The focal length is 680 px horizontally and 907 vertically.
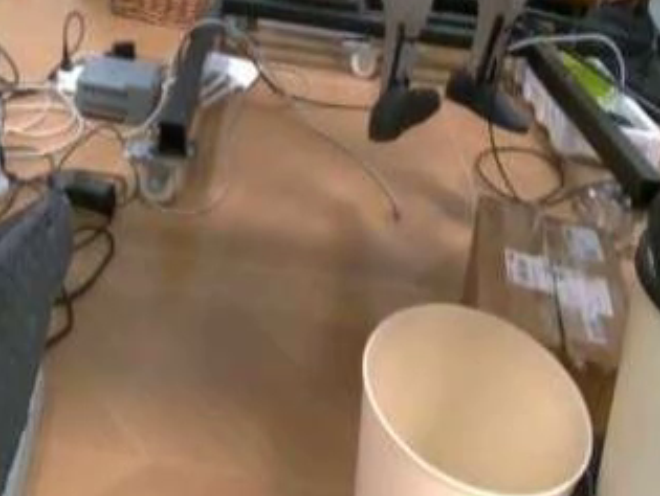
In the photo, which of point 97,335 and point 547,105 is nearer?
point 97,335

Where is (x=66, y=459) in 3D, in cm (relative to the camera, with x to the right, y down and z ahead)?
(-34.7, 20.7, 88.1)

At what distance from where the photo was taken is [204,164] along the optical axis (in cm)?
149.2

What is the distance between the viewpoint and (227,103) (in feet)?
5.70

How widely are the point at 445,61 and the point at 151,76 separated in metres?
0.99

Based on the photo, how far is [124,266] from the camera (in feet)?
3.92

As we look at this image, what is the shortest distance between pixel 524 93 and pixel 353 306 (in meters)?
1.08

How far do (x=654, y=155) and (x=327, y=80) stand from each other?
2.855 ft

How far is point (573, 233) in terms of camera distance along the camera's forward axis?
1064mm

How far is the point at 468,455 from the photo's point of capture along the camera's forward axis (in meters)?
0.81

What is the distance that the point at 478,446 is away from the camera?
2.621 feet

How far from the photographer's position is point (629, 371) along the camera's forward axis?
1.839 ft

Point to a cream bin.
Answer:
(464, 471)

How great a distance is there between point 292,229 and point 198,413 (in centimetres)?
45.7

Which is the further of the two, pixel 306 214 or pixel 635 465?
pixel 306 214

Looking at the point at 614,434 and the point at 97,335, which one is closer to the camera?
the point at 614,434

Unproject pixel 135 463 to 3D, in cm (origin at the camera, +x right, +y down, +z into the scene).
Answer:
(-25.9, 21.3, 89.6)

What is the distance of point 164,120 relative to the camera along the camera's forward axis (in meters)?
1.27
